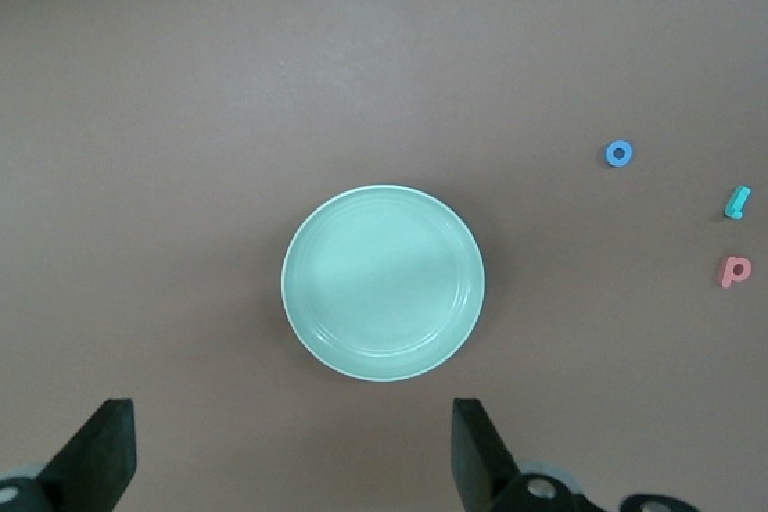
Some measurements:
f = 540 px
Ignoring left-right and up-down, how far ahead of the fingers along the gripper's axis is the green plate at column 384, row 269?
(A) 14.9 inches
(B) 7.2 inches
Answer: A
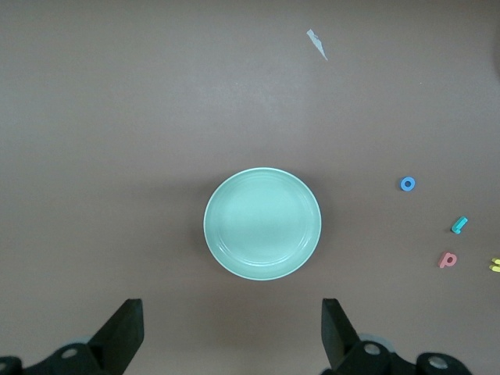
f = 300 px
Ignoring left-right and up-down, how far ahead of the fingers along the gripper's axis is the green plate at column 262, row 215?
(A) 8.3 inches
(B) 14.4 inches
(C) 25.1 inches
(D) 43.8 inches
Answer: B
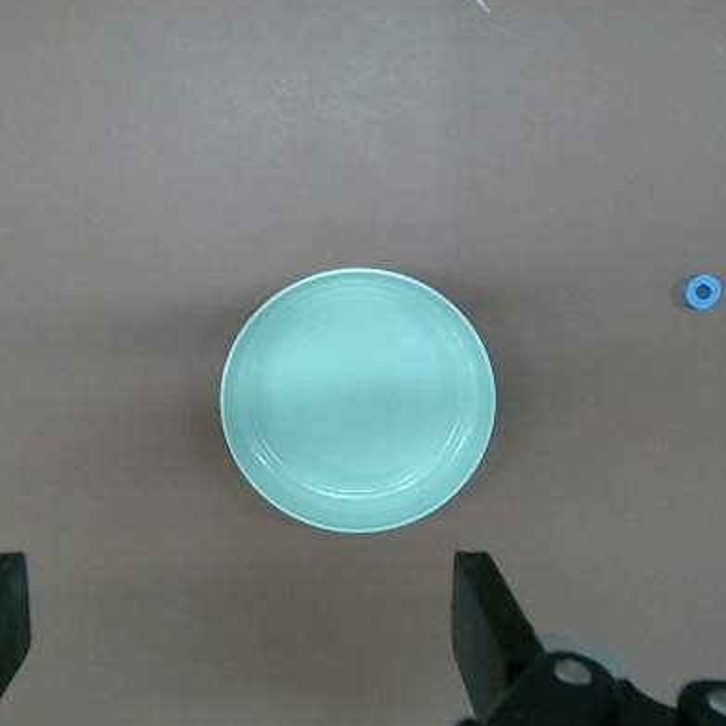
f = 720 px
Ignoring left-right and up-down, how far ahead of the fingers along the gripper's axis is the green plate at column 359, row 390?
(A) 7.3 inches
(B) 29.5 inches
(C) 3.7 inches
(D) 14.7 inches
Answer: D
